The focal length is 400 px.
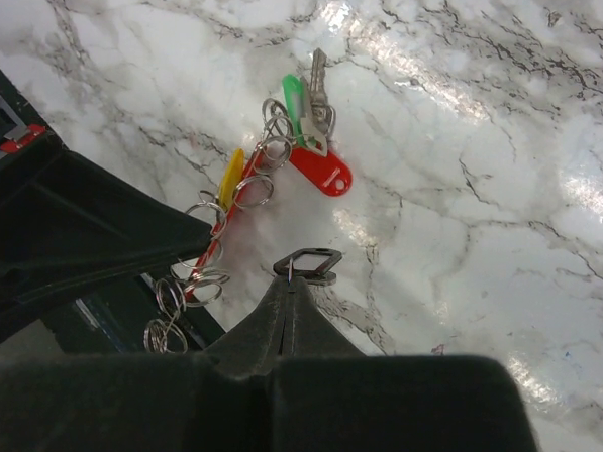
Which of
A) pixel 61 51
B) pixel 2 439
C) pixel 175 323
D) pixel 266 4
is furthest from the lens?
pixel 61 51

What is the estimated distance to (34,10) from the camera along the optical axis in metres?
0.358

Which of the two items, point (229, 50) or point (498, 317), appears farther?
point (229, 50)

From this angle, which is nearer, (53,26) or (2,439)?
(2,439)

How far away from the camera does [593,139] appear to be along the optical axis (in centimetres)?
18.9

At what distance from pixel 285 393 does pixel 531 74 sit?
0.729 ft

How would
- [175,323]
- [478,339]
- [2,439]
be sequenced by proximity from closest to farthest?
[2,439] < [478,339] < [175,323]

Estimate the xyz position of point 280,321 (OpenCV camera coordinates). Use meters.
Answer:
(-0.005, 0.024, 0.099)

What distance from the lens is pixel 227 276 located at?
0.946ft

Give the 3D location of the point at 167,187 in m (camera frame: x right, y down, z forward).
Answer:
(-0.104, -0.030, 0.309)

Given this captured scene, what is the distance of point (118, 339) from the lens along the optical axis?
1.137 ft

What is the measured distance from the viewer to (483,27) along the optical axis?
0.674 ft

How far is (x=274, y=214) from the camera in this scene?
0.269 m

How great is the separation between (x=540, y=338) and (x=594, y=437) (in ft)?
0.182

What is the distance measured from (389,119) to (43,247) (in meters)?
0.187

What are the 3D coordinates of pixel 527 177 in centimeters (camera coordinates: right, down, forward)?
(11.7, -2.5, 20.2)

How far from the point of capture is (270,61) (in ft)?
0.856

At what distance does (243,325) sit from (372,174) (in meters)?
0.162

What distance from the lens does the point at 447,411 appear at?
31mm

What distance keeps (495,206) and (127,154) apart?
0.275 meters

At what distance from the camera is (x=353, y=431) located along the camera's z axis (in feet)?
0.098

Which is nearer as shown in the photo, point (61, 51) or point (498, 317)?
point (498, 317)

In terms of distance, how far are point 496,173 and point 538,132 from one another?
0.090 ft
